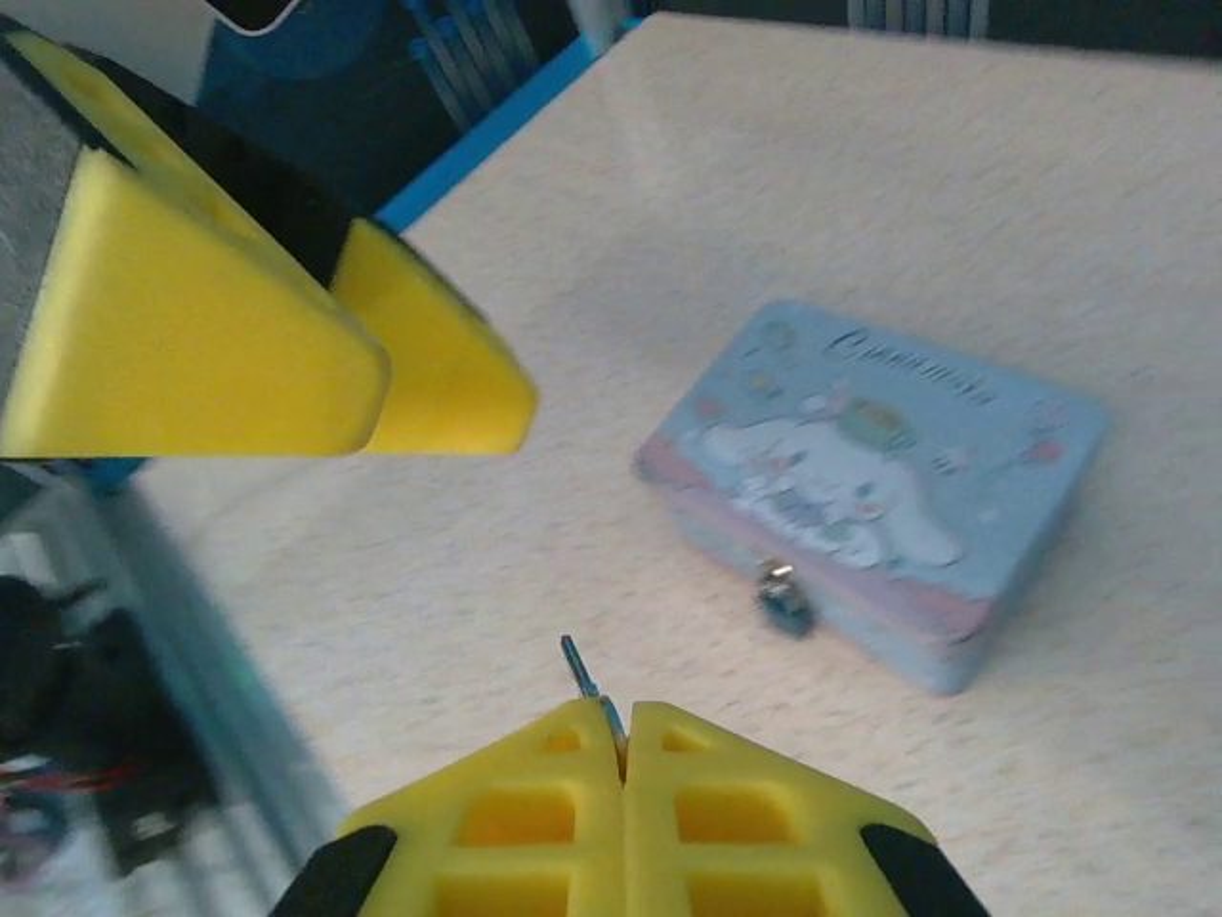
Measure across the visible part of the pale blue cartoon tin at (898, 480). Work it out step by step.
Physical size ≈ 17.5 cm
Endpoints: (707, 371), (1037, 560)
Size in pixels = √((1037 - 707)² + (560 - 371)²) = 380 px
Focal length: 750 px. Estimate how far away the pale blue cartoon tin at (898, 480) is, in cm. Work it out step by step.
Depth = focal length · physical size / size in pixels = 750 · 17.5 / 380 = 34.5 cm
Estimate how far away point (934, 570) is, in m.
0.29
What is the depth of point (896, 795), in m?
0.32
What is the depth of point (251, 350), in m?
0.09
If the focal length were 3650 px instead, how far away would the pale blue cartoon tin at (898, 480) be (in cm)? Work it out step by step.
Depth = focal length · physical size / size in pixels = 3650 · 17.5 / 380 = 168.1 cm
